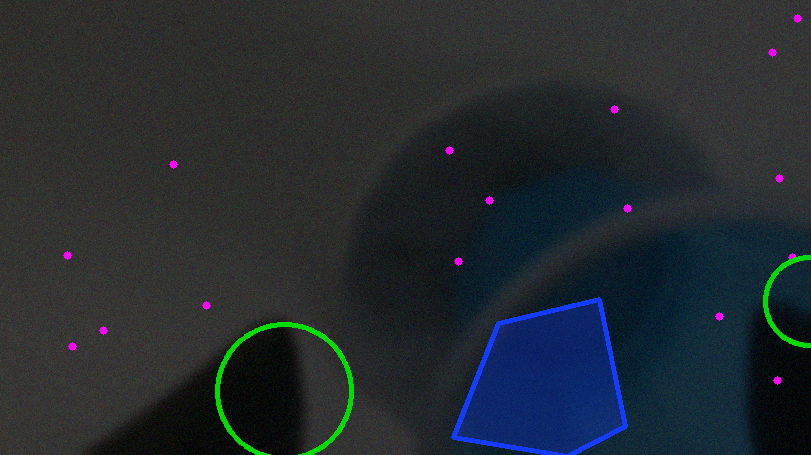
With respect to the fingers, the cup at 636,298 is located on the right.
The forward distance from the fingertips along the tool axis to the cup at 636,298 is 2.5 in.
